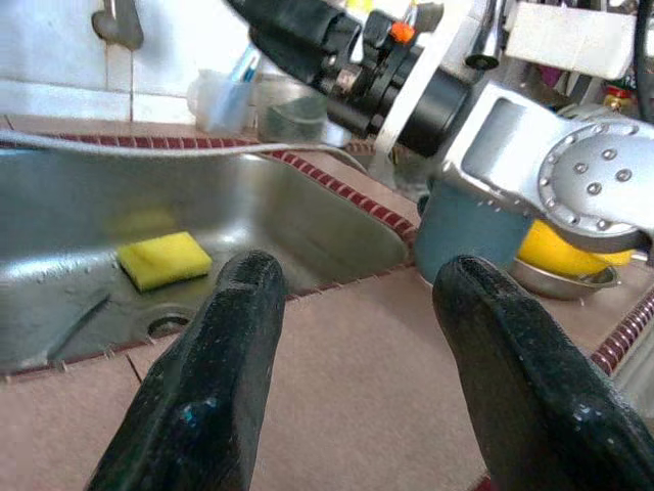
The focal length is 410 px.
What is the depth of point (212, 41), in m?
0.566
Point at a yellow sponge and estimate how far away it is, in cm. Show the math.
Position in the image: (159, 261)
Opposite edges: (126, 270), (202, 249)
Size in the image = √((202 - 126)² + (270 - 249)²) = 79 px
Physical size ≈ 9.6 cm
Distance = focal length · physical size / size in the image = 410 · 9.6 / 79 = 49.8 cm
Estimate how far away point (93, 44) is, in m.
0.476
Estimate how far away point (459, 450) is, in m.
0.200
